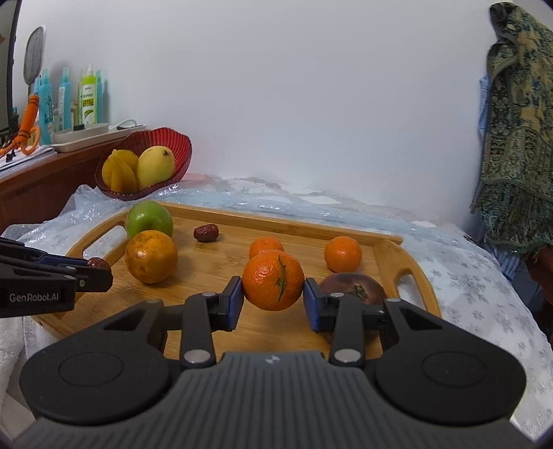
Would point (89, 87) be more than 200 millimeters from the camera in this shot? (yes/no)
Yes.
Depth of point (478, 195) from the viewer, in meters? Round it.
Its depth is about 0.46 meters.
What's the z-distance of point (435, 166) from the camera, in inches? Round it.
21 inches.
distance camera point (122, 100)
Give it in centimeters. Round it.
Around 65 centimeters.
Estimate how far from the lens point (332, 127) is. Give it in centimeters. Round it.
57 centimeters or so.
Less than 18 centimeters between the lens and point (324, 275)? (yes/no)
No.
